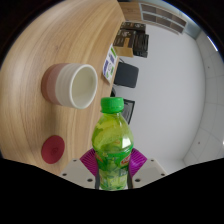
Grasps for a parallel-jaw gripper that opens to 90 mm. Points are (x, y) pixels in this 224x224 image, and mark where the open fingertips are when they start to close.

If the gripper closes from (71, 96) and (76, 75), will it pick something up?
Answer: No

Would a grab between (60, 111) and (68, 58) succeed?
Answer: Yes

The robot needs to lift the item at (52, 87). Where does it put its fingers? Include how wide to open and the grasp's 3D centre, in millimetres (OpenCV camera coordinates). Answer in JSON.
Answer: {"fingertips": [[68, 111], [78, 60]], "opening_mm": 90, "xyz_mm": [-68, -44, 132]}

